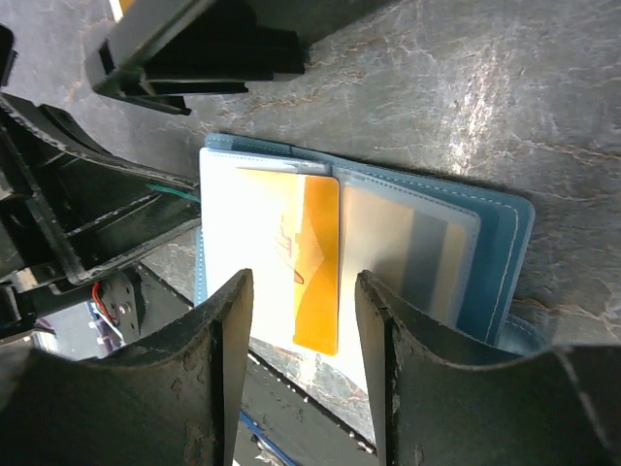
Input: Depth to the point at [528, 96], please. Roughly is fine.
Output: 4 in.
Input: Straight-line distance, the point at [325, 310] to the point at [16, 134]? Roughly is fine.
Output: 7 in.
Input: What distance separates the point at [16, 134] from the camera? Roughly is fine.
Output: 7 in.
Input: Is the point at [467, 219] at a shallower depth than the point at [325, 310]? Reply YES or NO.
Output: YES.
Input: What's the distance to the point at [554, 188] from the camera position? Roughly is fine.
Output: 4 in.
